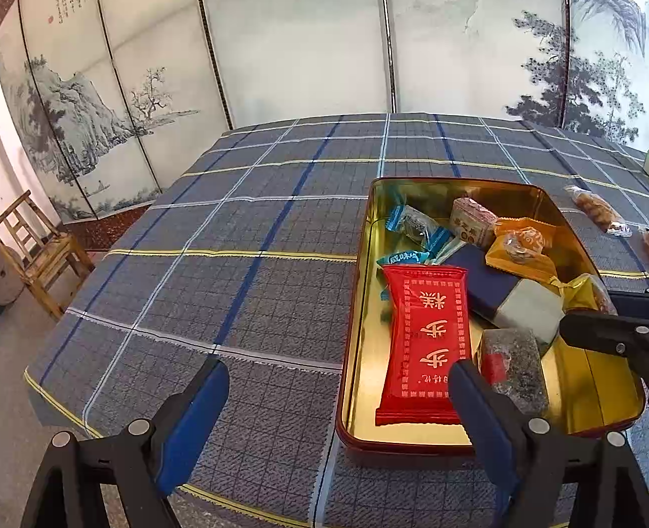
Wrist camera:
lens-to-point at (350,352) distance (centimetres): 15
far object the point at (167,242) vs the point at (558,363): point at (167,242)
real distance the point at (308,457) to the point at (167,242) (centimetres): 31
